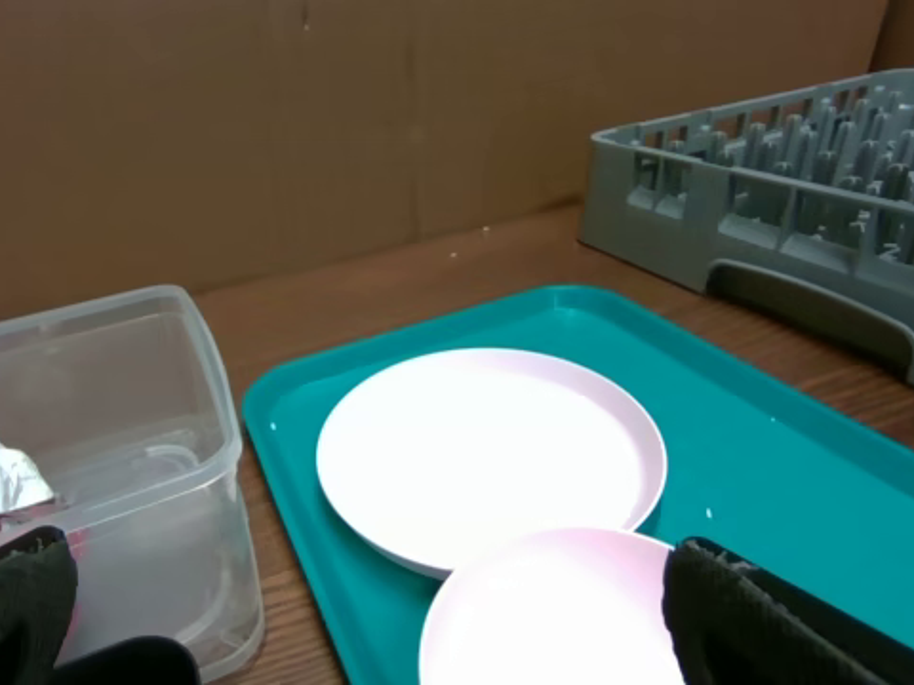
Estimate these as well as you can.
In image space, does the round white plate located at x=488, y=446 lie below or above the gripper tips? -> above
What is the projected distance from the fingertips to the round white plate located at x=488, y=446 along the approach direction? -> 22.7 cm
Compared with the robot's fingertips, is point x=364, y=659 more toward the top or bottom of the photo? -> bottom
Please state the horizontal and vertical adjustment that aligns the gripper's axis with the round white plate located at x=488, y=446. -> 6.7 cm to the right and 13.9 cm down
